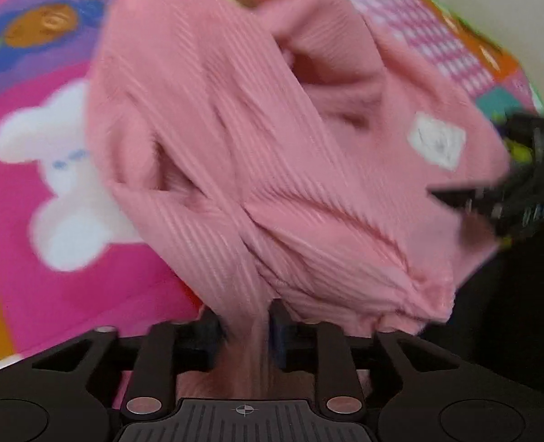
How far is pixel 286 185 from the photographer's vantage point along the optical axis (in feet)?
0.468

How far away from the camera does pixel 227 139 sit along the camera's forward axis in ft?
0.484

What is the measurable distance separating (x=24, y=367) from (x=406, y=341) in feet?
0.331

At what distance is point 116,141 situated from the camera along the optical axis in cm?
14.6

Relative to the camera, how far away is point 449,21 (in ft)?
1.338

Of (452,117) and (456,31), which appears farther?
(456,31)

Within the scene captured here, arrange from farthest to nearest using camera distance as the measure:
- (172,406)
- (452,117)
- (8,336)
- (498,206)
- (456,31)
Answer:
(456,31)
(452,117)
(498,206)
(8,336)
(172,406)

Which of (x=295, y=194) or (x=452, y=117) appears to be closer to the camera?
(x=295, y=194)

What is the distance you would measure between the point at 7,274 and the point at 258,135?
0.512 feet

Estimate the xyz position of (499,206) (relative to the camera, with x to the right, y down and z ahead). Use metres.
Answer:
(0.135, -0.009, 0.169)

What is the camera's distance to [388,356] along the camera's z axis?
79mm

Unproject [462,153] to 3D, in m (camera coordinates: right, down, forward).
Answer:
(0.166, -0.058, 0.259)

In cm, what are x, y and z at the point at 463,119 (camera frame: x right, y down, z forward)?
(17.6, -9.2, 26.5)

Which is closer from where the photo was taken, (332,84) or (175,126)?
(175,126)

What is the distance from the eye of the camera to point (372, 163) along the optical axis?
0.235 meters

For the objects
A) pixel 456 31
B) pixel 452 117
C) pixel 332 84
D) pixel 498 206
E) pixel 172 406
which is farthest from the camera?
pixel 456 31

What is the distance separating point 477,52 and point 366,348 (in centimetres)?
50.2

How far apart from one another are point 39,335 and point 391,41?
0.352 m

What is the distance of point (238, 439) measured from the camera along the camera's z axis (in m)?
0.051

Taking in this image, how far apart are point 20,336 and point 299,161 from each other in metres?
0.167

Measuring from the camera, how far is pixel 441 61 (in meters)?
0.338

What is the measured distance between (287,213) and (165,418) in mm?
99

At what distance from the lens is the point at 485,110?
32.1cm
